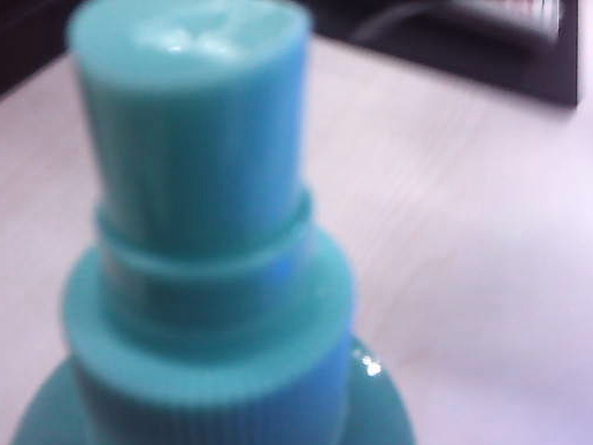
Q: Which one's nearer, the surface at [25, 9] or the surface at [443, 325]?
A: The surface at [443, 325].
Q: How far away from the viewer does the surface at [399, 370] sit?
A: Roughly 17.8 centimetres.
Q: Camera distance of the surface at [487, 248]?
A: Roughly 22.2 centimetres.
